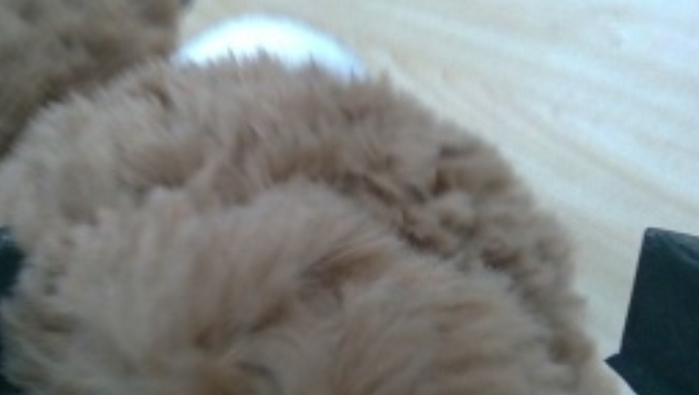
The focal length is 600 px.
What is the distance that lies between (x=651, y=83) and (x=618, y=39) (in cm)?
3.0

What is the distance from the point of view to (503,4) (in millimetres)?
302

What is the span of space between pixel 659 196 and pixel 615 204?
14 mm

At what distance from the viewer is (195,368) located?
71 mm

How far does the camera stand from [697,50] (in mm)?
259

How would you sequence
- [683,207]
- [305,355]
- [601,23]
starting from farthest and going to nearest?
[601,23] → [683,207] → [305,355]

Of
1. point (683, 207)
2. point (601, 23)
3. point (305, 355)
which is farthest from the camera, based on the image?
point (601, 23)

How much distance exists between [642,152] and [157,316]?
0.20 m

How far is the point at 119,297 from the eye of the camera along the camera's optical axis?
76 millimetres

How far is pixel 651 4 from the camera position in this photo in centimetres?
28.3

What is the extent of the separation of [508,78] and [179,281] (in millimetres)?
221

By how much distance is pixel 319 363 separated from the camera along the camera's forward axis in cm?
7.1

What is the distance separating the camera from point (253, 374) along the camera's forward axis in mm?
71

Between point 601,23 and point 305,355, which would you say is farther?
point 601,23

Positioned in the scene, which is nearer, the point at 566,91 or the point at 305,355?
the point at 305,355

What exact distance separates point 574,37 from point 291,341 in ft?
0.81

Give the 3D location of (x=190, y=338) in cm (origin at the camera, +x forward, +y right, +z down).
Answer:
(7.2, -2.0, 1.8)

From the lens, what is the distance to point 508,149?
24.1 centimetres

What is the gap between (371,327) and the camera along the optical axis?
0.240ft

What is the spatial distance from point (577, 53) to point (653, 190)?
0.08 meters

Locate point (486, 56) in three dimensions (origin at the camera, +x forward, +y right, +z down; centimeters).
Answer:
(27.9, 6.0, -6.3)

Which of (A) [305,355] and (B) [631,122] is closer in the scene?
(A) [305,355]

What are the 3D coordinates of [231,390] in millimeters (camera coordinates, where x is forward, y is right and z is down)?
(71, -14, 24)
